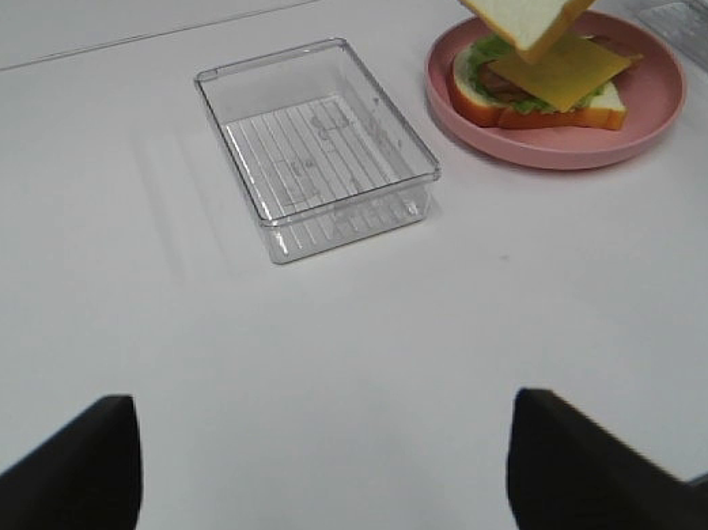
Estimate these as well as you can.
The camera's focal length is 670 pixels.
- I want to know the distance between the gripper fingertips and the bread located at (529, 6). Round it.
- roughly 0.44m
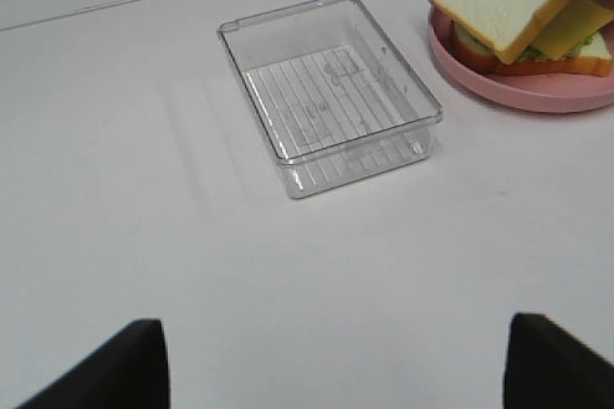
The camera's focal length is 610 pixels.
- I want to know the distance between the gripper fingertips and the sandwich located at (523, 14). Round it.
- roughly 0.44m
